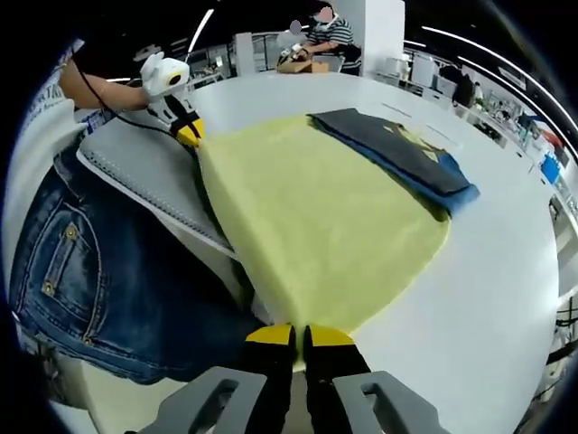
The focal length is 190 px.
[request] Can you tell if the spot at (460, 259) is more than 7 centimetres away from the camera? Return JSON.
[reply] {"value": true}
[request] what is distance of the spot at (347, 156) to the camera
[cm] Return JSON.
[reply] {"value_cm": 24.4}
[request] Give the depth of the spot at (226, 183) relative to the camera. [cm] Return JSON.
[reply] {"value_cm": 18.9}
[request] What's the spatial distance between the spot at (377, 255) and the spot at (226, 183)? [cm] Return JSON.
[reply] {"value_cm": 16.4}
